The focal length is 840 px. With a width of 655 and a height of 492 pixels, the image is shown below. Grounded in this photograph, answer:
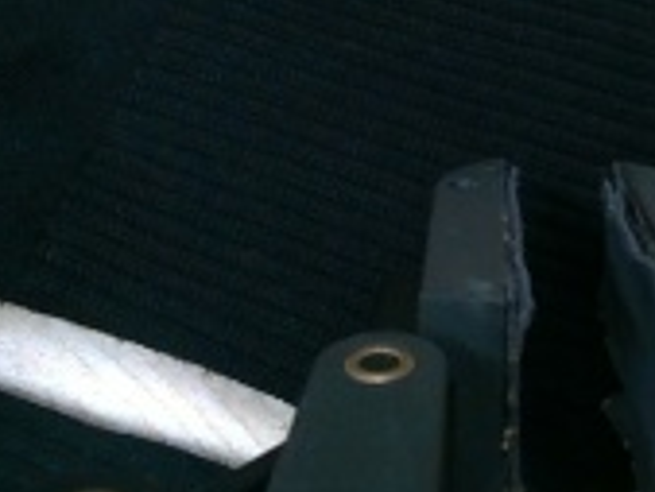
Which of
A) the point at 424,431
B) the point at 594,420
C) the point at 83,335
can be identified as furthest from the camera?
the point at 83,335

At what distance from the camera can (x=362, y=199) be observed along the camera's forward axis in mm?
106

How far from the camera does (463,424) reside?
0.238 ft

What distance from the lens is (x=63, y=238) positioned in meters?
0.112

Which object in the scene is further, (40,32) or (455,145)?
(40,32)

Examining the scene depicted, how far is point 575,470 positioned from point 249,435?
3.8 centimetres

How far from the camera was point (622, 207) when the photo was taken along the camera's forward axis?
86 mm

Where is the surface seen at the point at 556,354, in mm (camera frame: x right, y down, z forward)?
(26, 12, 94)

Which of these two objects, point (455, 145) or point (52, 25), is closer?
point (455, 145)

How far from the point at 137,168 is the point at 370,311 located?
3.6cm

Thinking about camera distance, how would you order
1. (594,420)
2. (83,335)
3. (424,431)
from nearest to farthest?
(424,431), (594,420), (83,335)

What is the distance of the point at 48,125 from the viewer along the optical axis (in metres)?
0.121

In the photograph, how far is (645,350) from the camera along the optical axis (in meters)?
0.076

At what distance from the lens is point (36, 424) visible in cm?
10.8

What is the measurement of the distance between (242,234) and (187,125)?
19 millimetres

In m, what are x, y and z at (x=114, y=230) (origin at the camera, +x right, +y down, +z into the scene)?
(-0.026, -0.002, 0.111)

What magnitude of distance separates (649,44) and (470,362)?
52 mm

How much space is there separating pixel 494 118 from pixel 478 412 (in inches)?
1.75

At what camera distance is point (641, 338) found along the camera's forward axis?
0.252 ft

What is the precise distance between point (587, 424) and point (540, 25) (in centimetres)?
5.1

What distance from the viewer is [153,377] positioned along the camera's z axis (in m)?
0.109

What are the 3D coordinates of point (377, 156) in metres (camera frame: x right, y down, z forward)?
(0.007, -0.011, 0.108)

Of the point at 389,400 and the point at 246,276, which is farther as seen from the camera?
the point at 246,276
